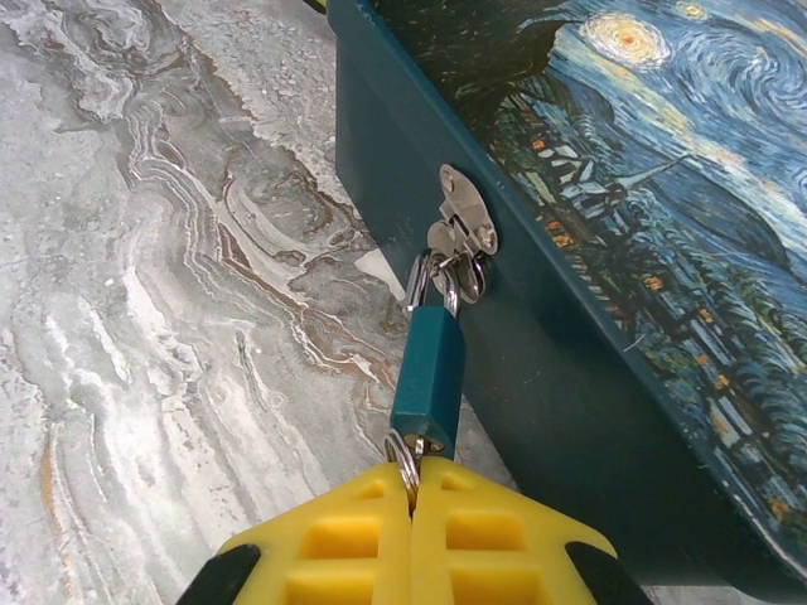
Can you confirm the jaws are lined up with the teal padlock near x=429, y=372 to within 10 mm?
No
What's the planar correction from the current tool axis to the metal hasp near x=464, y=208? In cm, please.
1.2 cm right, then 4.4 cm up
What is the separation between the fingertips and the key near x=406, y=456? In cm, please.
1.3 cm
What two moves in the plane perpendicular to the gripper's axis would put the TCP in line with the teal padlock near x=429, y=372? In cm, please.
0.3 cm right, then 2.3 cm up
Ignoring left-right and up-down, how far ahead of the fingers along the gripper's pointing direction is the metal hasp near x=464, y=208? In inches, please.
1.5 in
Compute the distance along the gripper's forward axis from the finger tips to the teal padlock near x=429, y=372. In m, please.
0.005 m
